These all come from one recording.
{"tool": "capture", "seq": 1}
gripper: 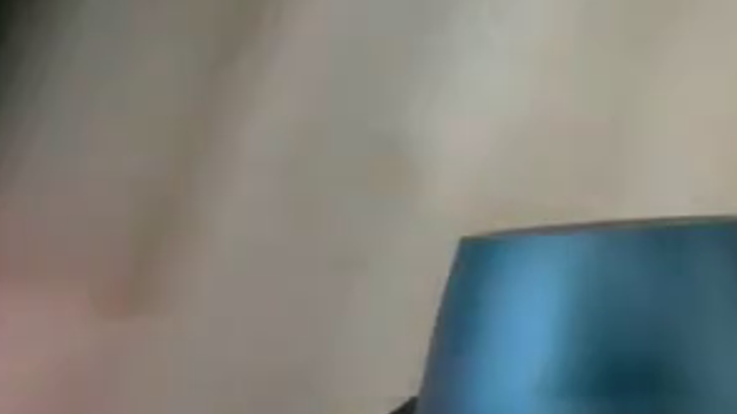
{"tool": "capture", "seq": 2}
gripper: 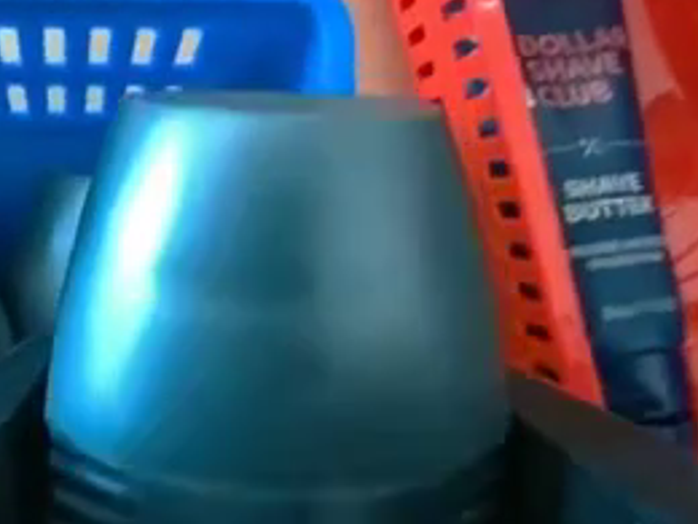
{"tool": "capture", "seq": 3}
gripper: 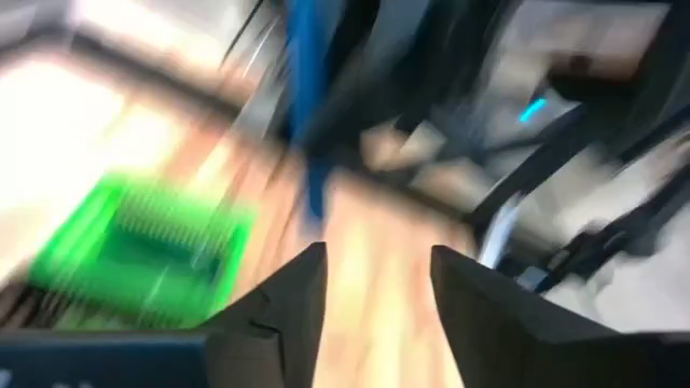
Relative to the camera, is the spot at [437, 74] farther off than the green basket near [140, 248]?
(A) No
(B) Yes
(A) No
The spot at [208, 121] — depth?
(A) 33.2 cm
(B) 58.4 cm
(B) 58.4 cm
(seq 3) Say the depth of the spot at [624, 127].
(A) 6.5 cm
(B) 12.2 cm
(B) 12.2 cm
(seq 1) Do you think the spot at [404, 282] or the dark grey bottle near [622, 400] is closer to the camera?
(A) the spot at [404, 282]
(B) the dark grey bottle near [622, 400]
(B) the dark grey bottle near [622, 400]
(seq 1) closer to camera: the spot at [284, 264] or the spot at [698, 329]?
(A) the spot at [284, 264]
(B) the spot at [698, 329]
(B) the spot at [698, 329]
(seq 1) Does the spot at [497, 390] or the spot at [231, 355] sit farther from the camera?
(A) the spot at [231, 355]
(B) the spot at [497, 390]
(A) the spot at [231, 355]
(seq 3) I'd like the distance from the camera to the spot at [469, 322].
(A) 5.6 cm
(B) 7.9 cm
(B) 7.9 cm
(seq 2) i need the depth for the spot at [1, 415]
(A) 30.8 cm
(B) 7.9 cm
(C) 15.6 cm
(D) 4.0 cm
(B) 7.9 cm
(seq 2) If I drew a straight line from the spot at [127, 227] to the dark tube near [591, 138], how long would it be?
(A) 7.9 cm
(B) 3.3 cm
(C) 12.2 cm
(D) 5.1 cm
(C) 12.2 cm
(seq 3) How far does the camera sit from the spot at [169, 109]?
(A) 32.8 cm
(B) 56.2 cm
(B) 56.2 cm
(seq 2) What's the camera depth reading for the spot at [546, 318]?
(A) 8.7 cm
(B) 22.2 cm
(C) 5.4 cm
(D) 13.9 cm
(D) 13.9 cm
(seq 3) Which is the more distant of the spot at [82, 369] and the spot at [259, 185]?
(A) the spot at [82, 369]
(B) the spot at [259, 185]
(B) the spot at [259, 185]
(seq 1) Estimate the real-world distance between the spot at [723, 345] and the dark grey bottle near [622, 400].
1.1 cm.
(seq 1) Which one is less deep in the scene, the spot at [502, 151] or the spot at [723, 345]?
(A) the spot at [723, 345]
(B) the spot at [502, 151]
(A) the spot at [723, 345]
